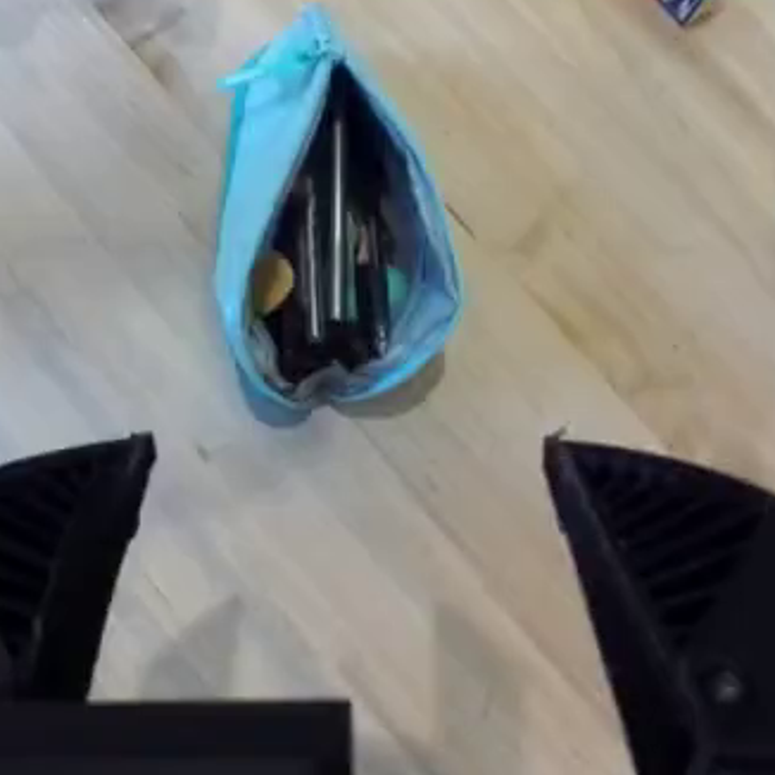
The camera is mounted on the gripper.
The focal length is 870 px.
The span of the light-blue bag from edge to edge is 11 centimeters.
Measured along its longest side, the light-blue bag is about 20 centimeters.
